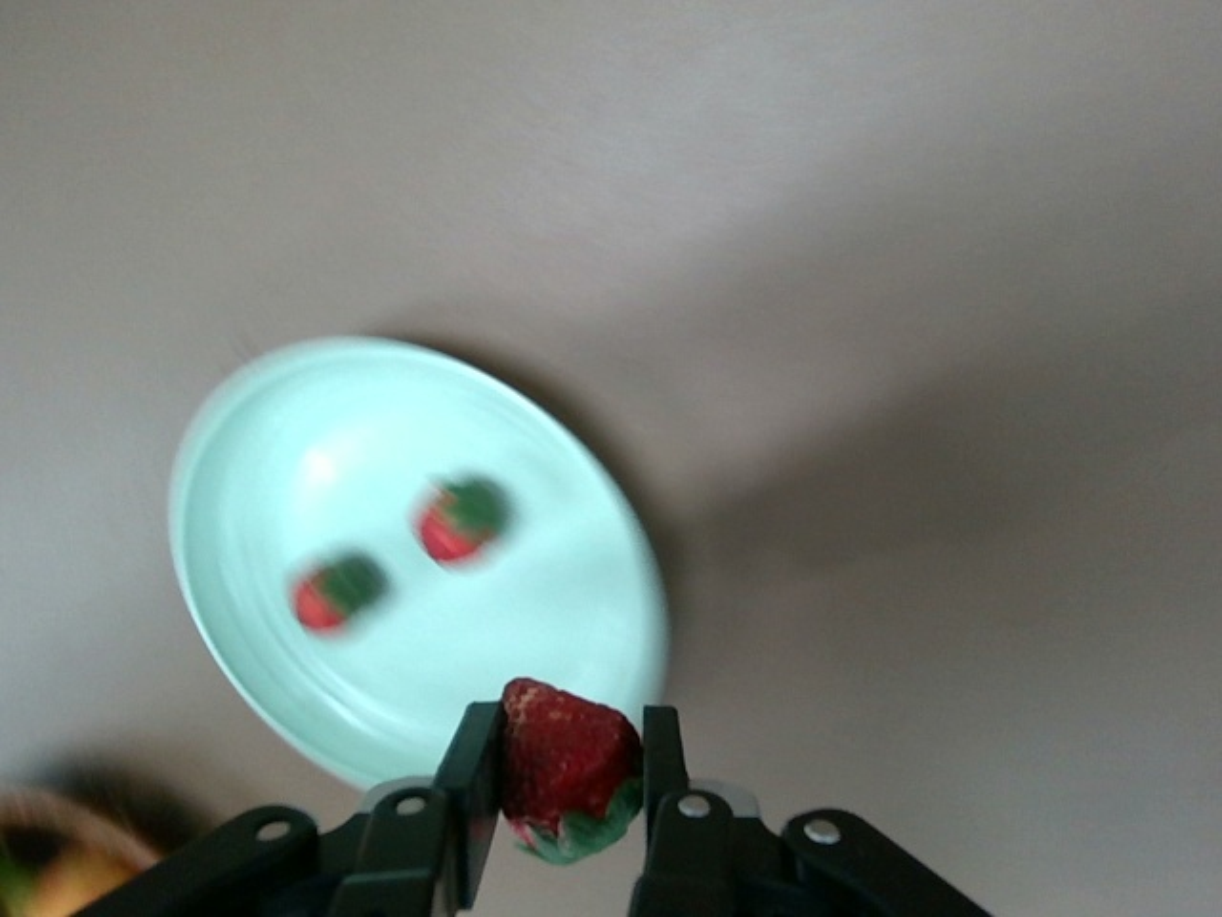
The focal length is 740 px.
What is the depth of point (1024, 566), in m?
0.247
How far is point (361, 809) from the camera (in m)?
0.120
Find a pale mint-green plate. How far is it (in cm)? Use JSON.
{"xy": [312, 459], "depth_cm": 29.0}
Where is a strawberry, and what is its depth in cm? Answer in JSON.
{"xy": [569, 753], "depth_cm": 14.5}
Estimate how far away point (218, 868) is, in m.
0.099
